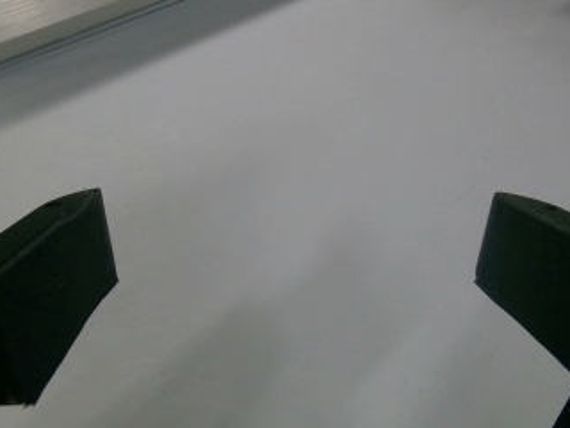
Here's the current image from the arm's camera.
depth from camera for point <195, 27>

0.244 m

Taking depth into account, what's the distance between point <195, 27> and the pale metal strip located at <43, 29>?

0.087 m

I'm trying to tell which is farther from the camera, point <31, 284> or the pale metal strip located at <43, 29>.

the pale metal strip located at <43, 29>

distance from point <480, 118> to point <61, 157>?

0.220 m

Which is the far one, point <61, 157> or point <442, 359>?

point <61, 157>

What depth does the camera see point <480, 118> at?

0.221 m

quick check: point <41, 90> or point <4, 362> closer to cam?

point <4, 362>

